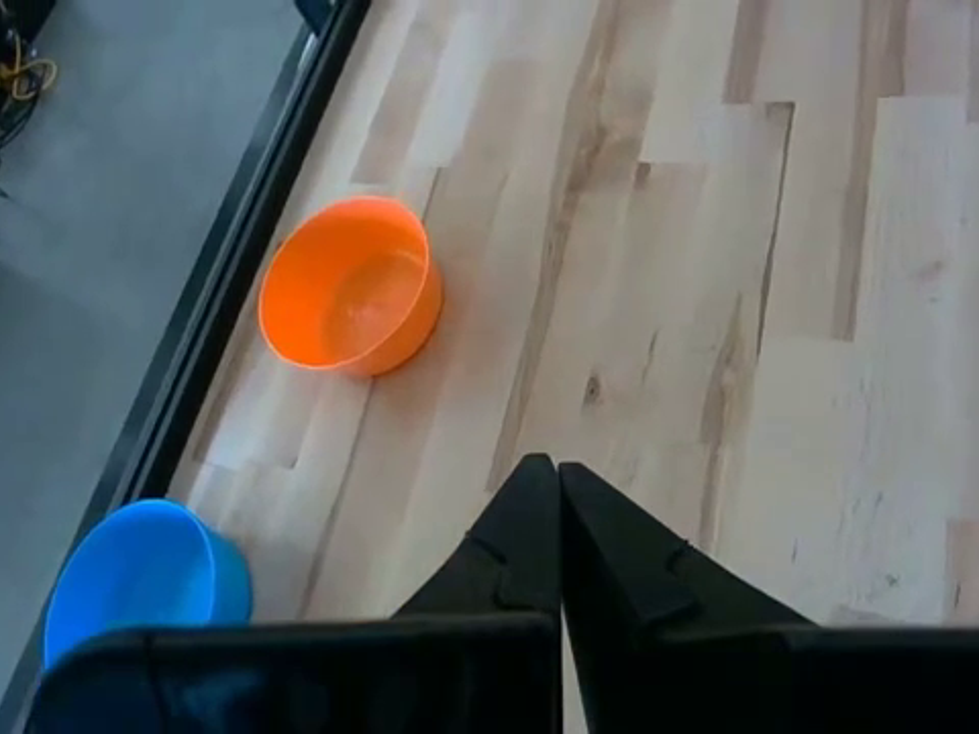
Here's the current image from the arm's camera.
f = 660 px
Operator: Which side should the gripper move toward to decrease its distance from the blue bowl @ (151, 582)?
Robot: left
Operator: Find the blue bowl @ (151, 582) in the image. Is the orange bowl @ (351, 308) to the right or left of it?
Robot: right
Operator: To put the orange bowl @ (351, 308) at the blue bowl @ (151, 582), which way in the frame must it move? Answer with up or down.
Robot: down
